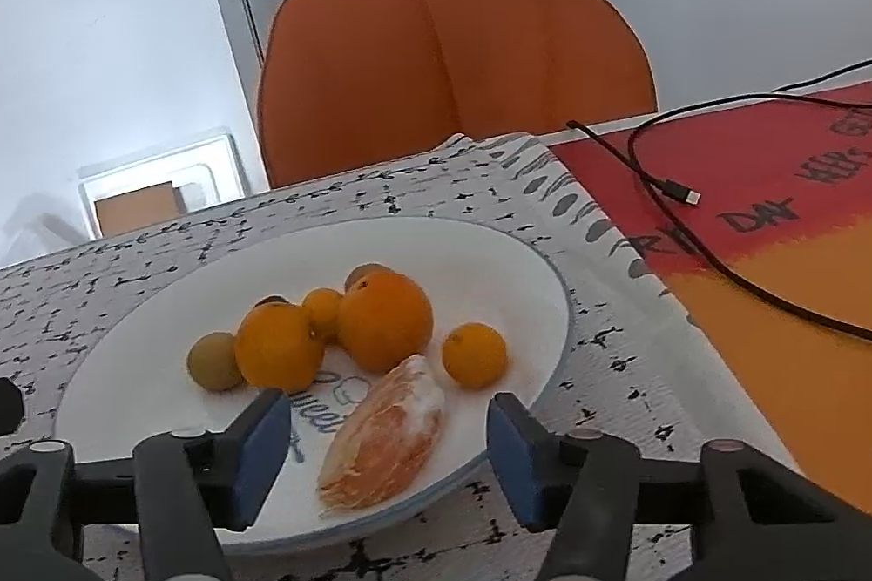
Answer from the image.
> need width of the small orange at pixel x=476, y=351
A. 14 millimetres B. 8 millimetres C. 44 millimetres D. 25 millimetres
D
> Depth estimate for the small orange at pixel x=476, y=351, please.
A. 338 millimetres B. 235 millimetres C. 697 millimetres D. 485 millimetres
B
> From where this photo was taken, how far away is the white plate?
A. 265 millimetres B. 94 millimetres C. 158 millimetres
A
